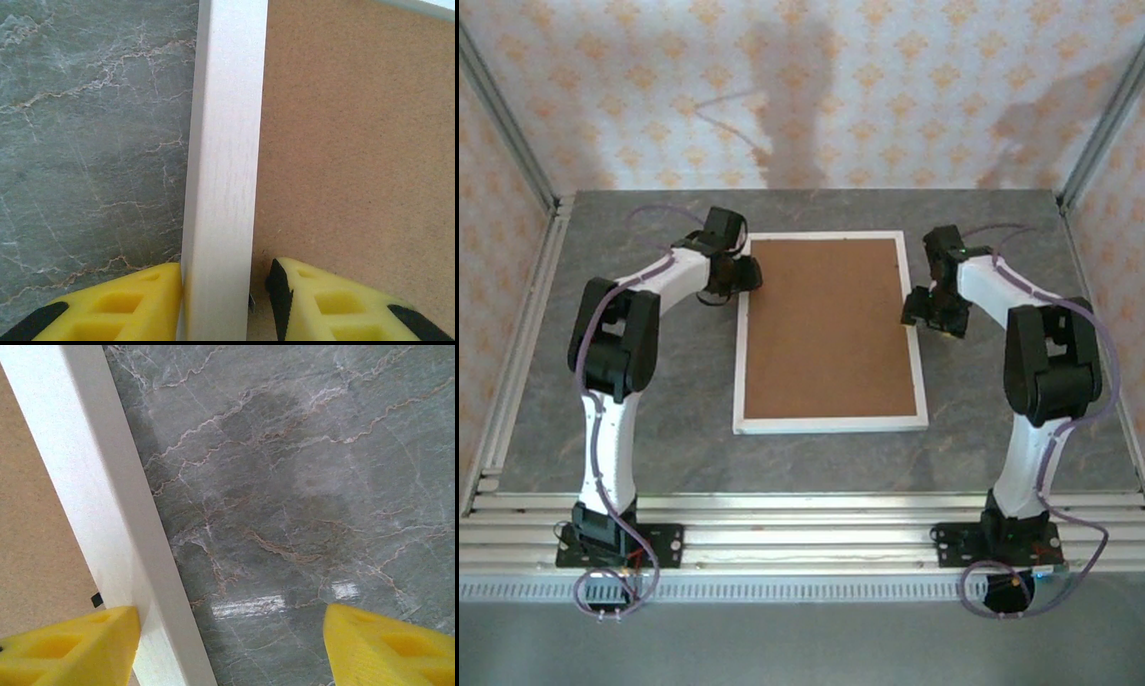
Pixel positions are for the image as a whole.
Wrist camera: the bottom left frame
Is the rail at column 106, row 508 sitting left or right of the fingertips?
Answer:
left
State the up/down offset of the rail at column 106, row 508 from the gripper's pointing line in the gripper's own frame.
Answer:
up: 3.8 cm
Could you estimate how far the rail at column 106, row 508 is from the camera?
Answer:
~8.1 cm
